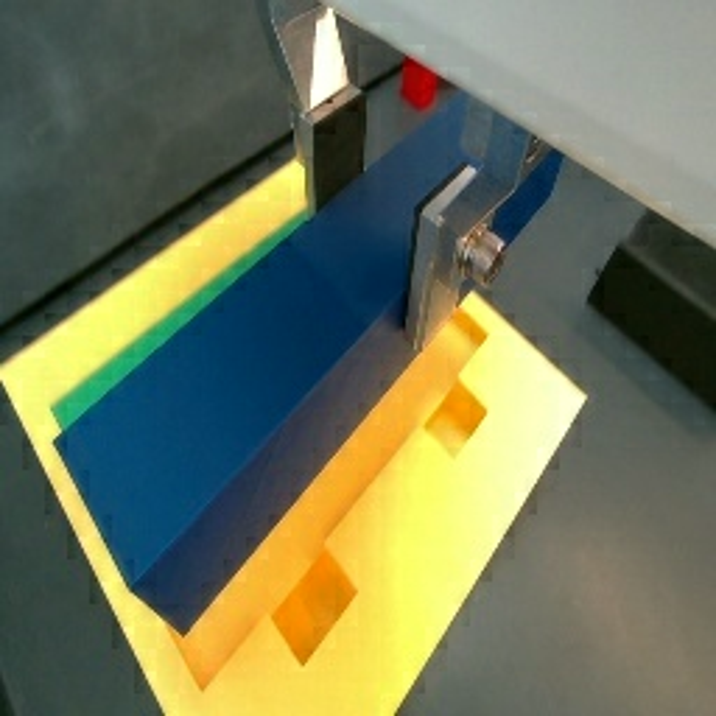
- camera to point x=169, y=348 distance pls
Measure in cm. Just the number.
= 11.4
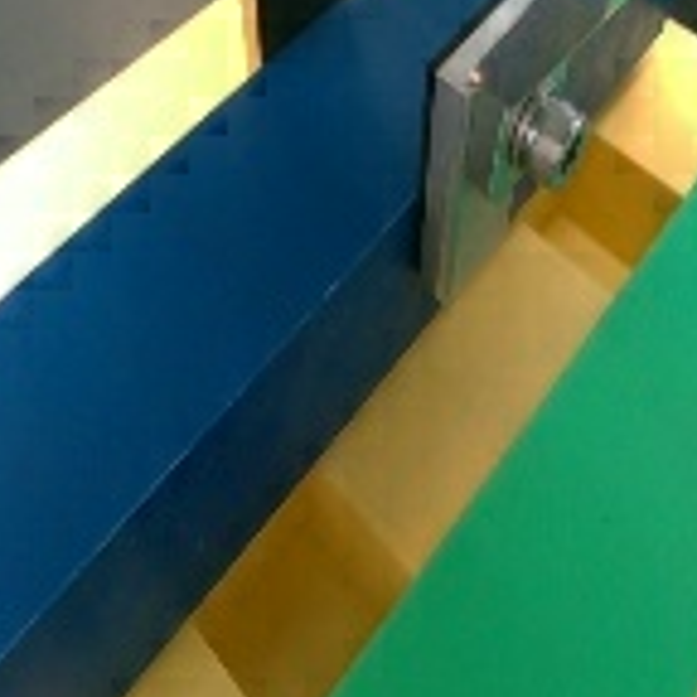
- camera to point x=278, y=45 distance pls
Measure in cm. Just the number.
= 14.4
